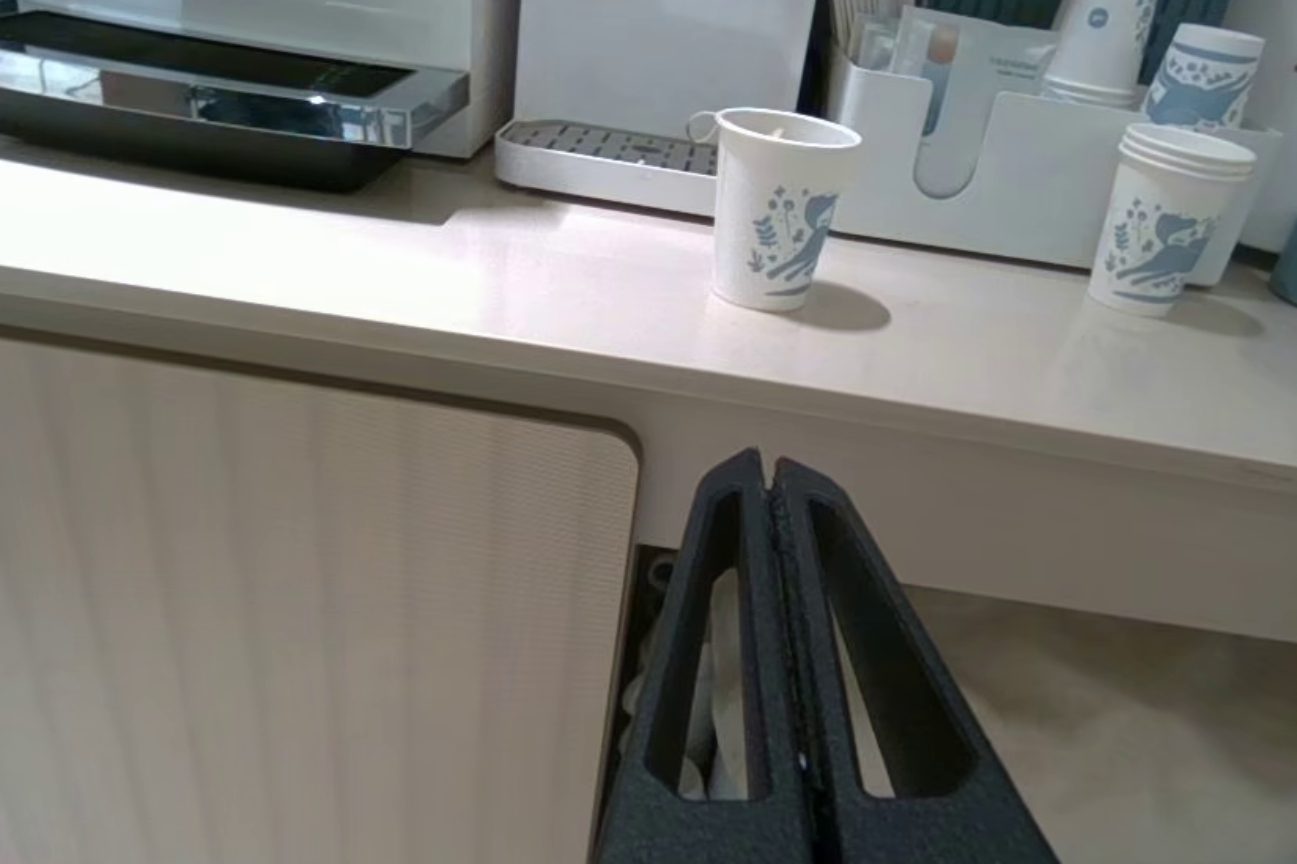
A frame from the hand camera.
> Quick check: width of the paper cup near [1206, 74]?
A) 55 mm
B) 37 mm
A) 55 mm
